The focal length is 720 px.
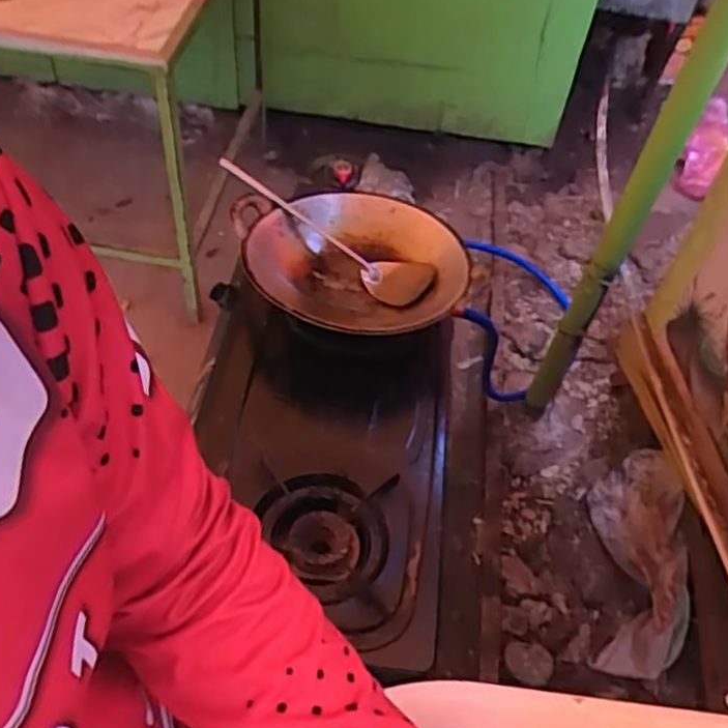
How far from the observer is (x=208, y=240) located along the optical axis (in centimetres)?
184.1

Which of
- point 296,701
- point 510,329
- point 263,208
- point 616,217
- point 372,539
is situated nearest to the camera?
point 296,701

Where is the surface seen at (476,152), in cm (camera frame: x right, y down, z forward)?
(32.4, -60.6, 204.5)

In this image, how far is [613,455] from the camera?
5.496 feet

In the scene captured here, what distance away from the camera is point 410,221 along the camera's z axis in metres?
1.10

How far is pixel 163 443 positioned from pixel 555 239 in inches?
73.55

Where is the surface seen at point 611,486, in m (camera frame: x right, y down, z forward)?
(0.533, 0.263, 1.547)

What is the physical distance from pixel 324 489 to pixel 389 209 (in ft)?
1.49

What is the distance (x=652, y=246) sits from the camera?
1990 mm

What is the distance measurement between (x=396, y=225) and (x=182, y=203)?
0.56 m

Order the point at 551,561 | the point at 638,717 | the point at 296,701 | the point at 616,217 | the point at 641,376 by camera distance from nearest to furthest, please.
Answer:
the point at 296,701, the point at 638,717, the point at 641,376, the point at 616,217, the point at 551,561

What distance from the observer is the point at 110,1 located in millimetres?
1211

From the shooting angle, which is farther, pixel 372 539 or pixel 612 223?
pixel 612 223

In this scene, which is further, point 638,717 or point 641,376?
point 641,376

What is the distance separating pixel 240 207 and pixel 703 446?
0.76 m

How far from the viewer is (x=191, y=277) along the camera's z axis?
1.61 m

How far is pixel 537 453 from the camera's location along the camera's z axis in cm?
165.8

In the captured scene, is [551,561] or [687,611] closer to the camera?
[687,611]

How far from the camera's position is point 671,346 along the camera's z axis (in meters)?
1.12

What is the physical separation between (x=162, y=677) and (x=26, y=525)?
0.18m

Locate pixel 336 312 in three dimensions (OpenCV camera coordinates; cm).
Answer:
(-3.9, -7.3, 101.4)

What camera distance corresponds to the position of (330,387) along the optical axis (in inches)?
42.54

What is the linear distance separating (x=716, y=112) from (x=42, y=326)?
7.027ft
